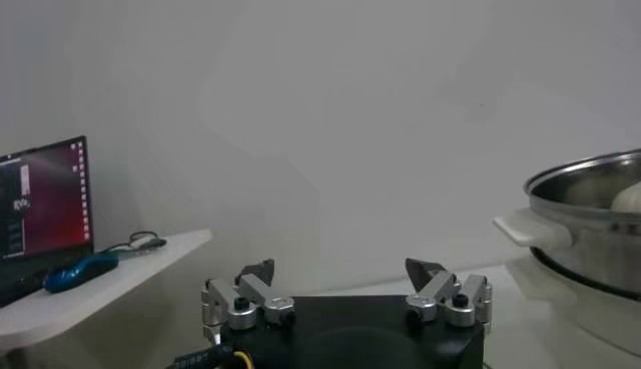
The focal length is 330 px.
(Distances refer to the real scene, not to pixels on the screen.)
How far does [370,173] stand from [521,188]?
0.30 m

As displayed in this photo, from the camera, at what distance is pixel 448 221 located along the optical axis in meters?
0.68

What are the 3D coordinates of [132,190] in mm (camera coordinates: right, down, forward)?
(-470, 6, 804)

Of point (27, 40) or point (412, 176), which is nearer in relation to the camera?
point (412, 176)

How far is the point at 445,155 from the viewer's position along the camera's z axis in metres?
0.66

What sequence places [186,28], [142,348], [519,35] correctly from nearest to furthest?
[519,35] < [186,28] < [142,348]

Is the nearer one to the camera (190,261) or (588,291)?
(588,291)

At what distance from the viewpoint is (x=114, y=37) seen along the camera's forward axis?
754 mm

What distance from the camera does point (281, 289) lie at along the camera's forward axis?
0.77m

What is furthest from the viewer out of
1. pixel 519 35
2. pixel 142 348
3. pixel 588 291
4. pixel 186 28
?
pixel 142 348

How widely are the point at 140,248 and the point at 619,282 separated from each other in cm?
64.8

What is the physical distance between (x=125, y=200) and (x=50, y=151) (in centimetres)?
18.3

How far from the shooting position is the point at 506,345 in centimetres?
44.3

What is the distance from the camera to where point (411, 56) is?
64.3cm

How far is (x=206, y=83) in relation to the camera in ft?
2.39

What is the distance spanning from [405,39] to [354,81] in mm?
126

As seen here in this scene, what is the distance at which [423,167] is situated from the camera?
672mm

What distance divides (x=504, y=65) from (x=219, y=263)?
0.74 meters

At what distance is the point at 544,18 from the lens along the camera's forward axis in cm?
59.4

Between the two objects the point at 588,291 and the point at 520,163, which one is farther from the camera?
the point at 520,163

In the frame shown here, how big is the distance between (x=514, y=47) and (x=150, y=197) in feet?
2.78

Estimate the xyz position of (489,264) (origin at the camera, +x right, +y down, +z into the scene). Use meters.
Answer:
(0.343, 0.158, 0.677)

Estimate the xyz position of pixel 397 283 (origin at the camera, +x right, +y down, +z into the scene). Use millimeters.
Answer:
(155, 201, 692)
